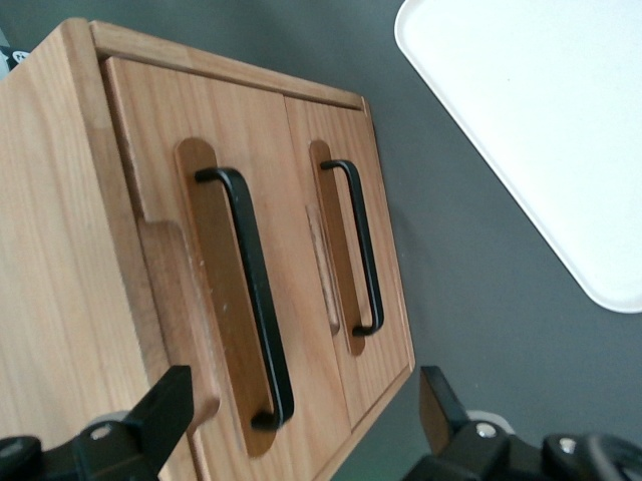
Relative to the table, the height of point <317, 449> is 223 mm.
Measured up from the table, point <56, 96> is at 337 mm.
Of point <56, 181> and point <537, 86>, point <56, 181> is higher.
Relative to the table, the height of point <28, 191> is 339 mm.
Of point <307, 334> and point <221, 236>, point <221, 236> is higher.
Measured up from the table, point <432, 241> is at 0 mm.
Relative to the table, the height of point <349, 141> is 64 mm.
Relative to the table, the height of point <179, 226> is 298 mm.
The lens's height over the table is 439 mm.
